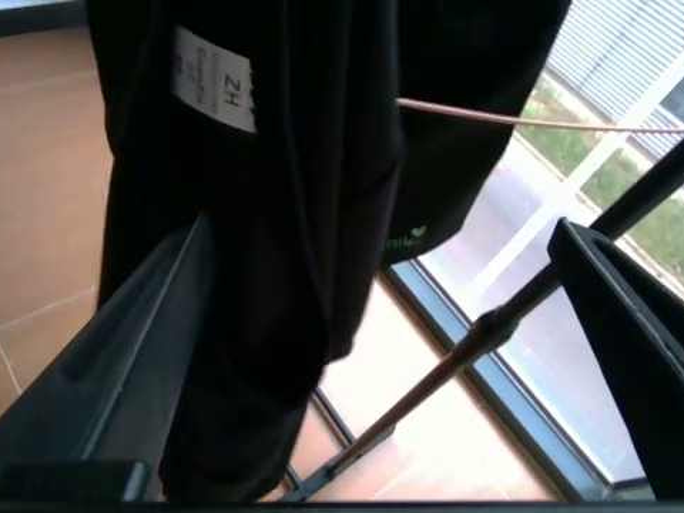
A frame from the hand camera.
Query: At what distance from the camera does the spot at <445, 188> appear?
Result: 66 centimeters
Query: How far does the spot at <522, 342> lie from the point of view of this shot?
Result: 132 centimeters
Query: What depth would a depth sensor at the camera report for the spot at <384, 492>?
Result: 115 centimeters
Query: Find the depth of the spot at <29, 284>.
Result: 123 centimeters
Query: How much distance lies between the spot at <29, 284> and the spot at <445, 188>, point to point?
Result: 114 centimeters
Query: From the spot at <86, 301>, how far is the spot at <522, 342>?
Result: 121 centimeters
